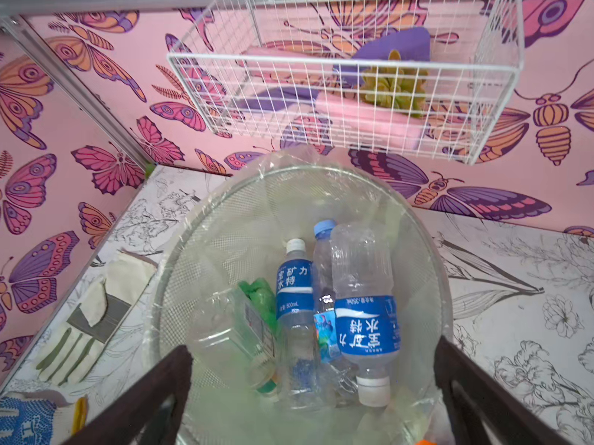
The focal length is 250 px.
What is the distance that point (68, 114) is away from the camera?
61.4cm

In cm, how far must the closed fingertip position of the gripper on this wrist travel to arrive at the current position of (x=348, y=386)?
19.8

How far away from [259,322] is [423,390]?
0.172 m

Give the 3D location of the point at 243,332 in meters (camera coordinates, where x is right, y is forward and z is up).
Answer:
(-0.051, 0.251, -0.100)

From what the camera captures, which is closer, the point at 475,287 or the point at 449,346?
the point at 449,346

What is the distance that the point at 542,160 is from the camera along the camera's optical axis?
365 millimetres

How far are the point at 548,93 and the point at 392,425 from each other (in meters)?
0.399

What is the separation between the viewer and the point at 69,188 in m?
0.646

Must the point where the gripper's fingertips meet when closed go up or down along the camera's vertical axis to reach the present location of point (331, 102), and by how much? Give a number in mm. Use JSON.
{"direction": "up", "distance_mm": 153}

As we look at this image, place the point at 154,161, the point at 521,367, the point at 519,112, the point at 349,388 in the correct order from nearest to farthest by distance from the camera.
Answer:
1. the point at 349,388
2. the point at 519,112
3. the point at 521,367
4. the point at 154,161

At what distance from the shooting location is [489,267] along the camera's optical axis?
455 mm

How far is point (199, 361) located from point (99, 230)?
0.667 meters

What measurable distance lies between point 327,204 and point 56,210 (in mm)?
684

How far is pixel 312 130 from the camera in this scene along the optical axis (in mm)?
261

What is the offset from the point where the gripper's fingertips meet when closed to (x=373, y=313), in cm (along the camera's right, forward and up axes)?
(6.5, 13.3, -2.9)

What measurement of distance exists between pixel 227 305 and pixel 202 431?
97 millimetres

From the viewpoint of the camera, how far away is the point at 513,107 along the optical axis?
0.321 m

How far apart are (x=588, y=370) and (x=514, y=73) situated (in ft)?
1.599

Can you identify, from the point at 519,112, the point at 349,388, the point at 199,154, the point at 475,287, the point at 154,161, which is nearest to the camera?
the point at 349,388

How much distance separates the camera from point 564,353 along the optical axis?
37.5cm

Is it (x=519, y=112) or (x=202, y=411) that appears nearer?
(x=202, y=411)

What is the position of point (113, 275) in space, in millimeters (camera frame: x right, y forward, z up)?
(-421, 607, -113)

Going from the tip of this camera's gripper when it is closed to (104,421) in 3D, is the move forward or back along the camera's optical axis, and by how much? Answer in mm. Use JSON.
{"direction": "back", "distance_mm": 29}

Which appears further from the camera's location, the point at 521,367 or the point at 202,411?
the point at 521,367

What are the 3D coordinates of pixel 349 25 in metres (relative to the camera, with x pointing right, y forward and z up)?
(0.068, 0.314, 0.236)

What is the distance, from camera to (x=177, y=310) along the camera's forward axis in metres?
0.258

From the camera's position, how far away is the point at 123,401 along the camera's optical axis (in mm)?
73
